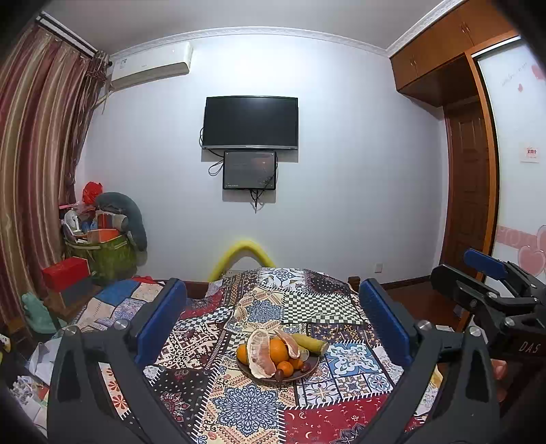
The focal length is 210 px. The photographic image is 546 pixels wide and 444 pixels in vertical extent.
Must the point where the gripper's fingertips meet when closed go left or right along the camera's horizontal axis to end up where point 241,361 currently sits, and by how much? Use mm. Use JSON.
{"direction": "left", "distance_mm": 71}

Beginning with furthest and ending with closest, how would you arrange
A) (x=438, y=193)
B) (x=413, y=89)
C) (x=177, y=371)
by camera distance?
(x=438, y=193) > (x=413, y=89) > (x=177, y=371)

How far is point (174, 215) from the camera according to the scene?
1.588 meters

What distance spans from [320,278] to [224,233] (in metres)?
0.991

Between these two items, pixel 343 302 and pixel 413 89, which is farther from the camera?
pixel 413 89

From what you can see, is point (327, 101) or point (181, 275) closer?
point (327, 101)

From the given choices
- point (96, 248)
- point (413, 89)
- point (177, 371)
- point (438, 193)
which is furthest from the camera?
point (438, 193)

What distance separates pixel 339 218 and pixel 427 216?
3.556ft

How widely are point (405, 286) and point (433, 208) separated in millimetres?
909

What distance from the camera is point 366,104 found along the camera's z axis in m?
1.568

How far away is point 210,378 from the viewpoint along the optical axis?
1.066ft

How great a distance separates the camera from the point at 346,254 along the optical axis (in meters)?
1.771

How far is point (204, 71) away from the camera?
4.653 feet

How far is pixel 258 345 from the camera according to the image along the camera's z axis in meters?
0.393

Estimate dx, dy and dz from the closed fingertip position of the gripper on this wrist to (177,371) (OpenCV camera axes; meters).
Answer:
(-0.214, 0.303, 0.213)

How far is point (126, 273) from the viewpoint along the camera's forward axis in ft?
4.500

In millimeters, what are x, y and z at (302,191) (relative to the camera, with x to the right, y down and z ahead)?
(231, -226, 1649)

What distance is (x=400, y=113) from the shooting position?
1.600 metres

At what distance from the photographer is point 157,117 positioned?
145.2 cm

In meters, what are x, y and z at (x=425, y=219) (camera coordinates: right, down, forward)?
(1.604, -0.005, 1.795)

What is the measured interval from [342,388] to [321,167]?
5.079 ft

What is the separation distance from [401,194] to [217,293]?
1.802 meters

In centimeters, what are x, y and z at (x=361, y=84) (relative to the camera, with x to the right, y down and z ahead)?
(82.5, -126.2, 153.4)

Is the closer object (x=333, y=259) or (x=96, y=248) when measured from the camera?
(x=96, y=248)

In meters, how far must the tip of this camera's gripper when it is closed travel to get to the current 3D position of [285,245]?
1.589

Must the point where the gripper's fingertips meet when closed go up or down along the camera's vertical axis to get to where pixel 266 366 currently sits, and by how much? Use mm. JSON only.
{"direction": "down", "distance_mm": 269}

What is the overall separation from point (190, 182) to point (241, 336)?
133.6 centimetres
